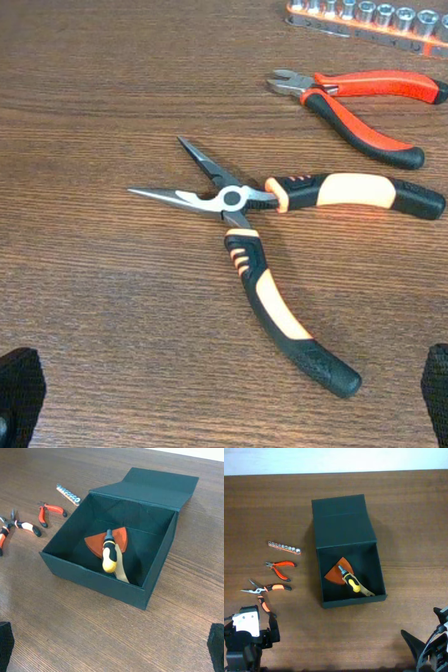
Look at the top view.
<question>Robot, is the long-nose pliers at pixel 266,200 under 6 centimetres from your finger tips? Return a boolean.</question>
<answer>False</answer>
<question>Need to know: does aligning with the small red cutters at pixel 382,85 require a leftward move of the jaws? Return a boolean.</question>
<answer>False</answer>
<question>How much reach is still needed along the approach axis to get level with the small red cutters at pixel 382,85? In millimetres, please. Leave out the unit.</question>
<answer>194</answer>
